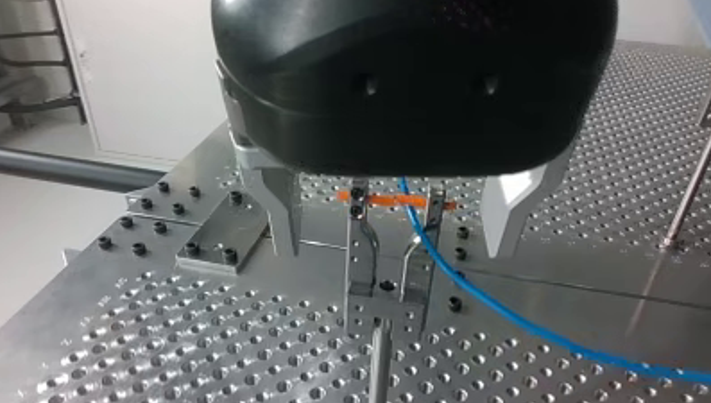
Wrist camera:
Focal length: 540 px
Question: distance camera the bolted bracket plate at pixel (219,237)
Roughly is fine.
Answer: 43 centimetres

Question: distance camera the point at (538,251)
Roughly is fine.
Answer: 44 centimetres

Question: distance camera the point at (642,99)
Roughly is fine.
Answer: 73 centimetres

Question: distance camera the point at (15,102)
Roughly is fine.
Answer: 212 centimetres

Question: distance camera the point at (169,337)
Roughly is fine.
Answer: 35 centimetres

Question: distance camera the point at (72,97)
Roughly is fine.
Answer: 217 centimetres

